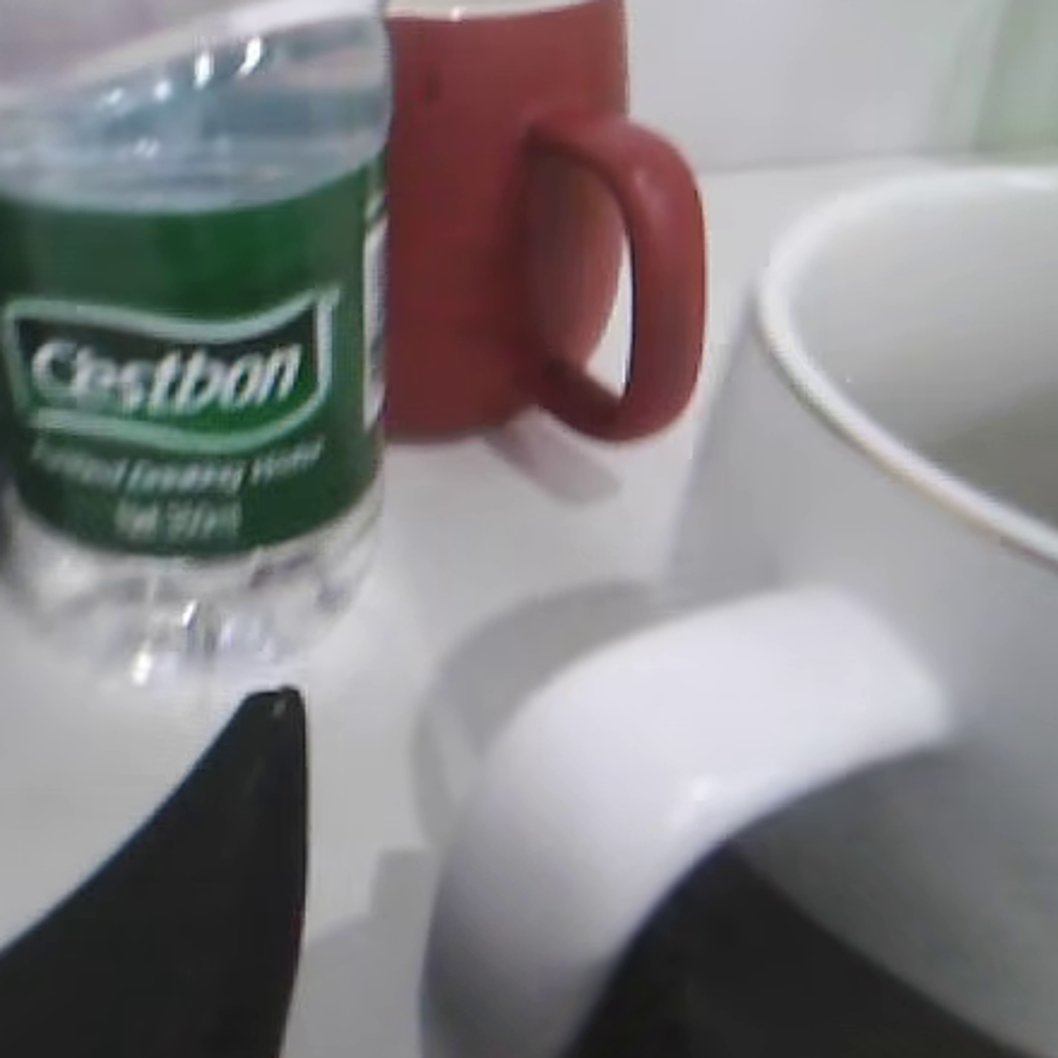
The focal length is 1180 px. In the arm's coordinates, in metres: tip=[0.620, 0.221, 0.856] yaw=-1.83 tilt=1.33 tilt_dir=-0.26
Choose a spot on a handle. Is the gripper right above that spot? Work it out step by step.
Handle: at (650, 813)
Going straight down, the gripper lands at: (404, 996)
Gap right in the image ≈ 0.015 m
Gap up in the image ≈ -0.026 m, ignoring height (the point only appears above the landing spot because of the viewpoint)
Image right, in the arm's axes = (cos(yaw), sin(yaw)) = (cos(-1.83), sin(-1.83)) = (-0.256, -0.967)
Image up, in the arm's axes = (-sin(yaw), cos(yaw)) = (0.967, -0.256)
Move = gap right × image right + gap up × image up = 0.015 × (-0.256, -0.967) + (-0.026) × (0.967, -0.256) = (-0.029, -0.008) m
Goal = tip + move = (0.620, 0.221) + (-0.029, -0.008) = (0.591, 0.213) m
Length of the move = √((-0.029)² + (-0.008)²) = 0.030 m
Lined up (within 0.02 m)? 0.030 ≥ 0.02, so no
